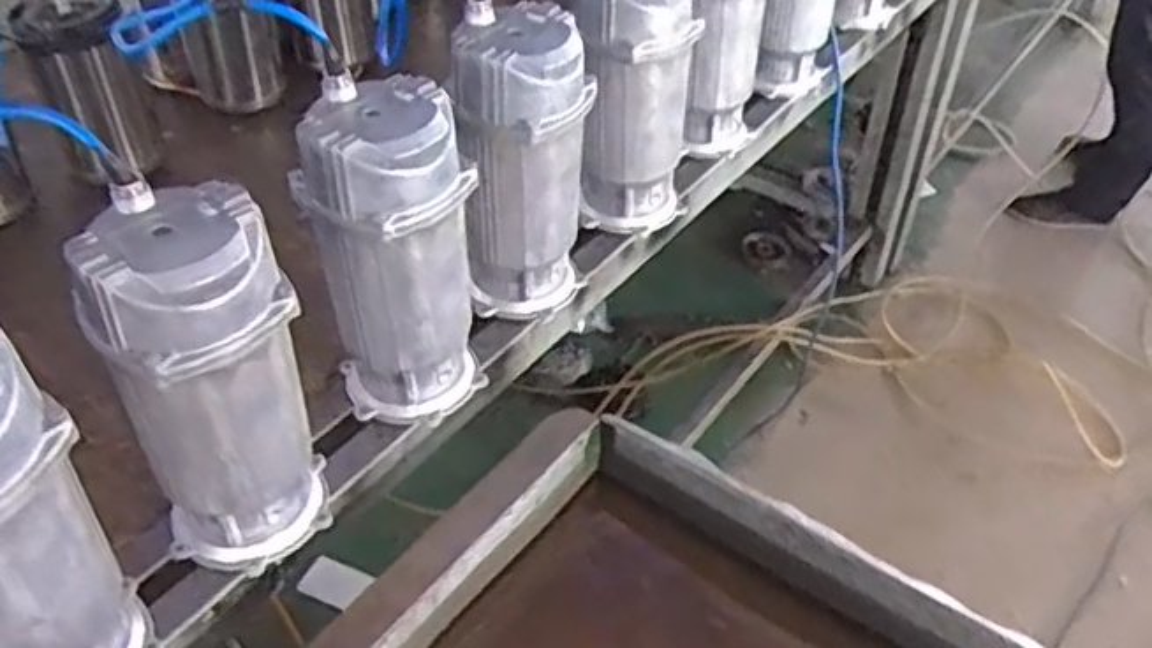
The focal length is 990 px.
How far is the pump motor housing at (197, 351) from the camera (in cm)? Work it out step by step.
Endpoints: (130, 182), (289, 554)
Real size ≈ 31.0 cm
Size in pixels = sqrt((289 - 130)^2 + (554 - 182)^2) = 405 px
Distance from the camera = focal length * real size / size in pixels = 990 * 31.0 / 405 = 75.8 cm
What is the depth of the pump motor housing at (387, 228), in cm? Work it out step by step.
Endpoints: (347, 73), (444, 413)
Real size ≈ 31.3 cm
Size in pixels = sqrt((444 - 347)^2 + (413 - 73)^2) = 354 px
Distance from the camera = focal length * real size / size in pixels = 990 * 31.3 / 354 = 87.5 cm
